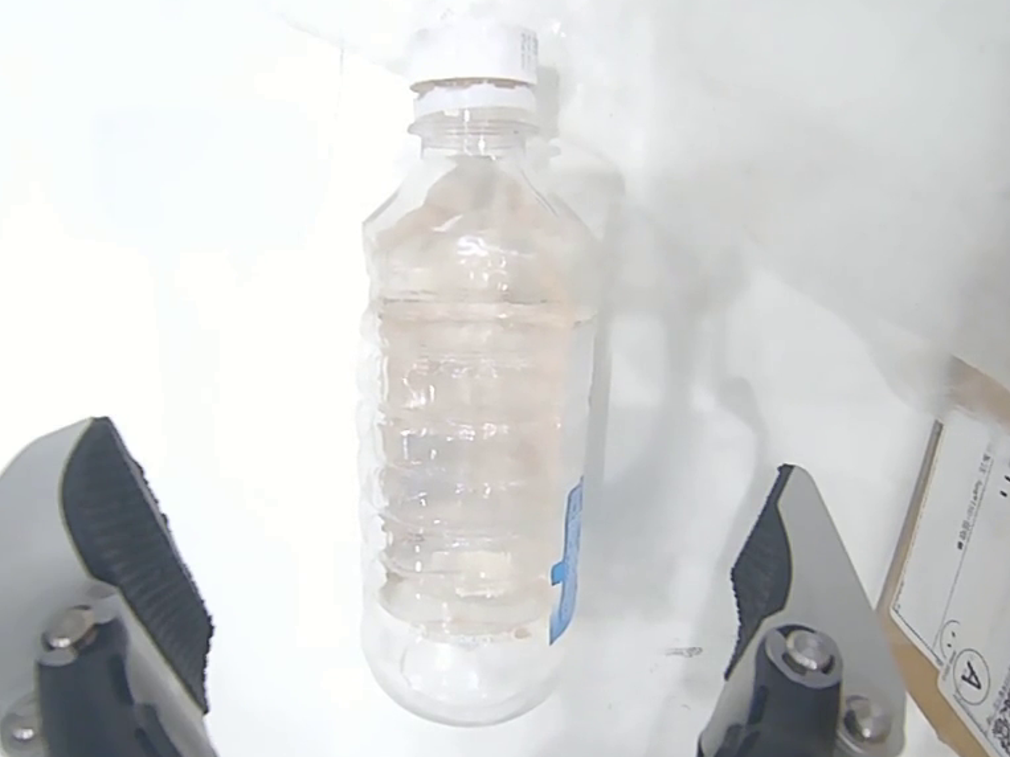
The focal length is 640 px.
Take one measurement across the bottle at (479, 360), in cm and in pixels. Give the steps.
Actual size ≈ 17.5 cm
Edge pixels: (478, 724), (481, 24)
Size in the image = √((481 − 478)² + (724 − 24)²) = 700 px
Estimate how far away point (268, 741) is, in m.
0.284
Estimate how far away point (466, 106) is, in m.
0.133
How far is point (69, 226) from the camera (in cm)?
20.7
